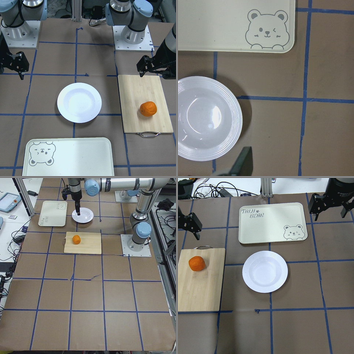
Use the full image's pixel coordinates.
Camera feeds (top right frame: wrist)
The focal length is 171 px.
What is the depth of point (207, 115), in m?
0.464
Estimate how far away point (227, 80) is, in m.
0.462
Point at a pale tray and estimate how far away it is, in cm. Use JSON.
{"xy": [217, 29], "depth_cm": 44.5}
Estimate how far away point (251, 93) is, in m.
0.467
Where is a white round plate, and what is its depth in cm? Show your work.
Position in the image: (203, 119)
Edges: (207, 77), (207, 160)
Span in pixels = 160 - 77 = 83 px
Physical span ≈ 22.3 cm
Distance = focal length × physical span / span in pixels = 171 × 22.3 / 83 = 45.9 cm
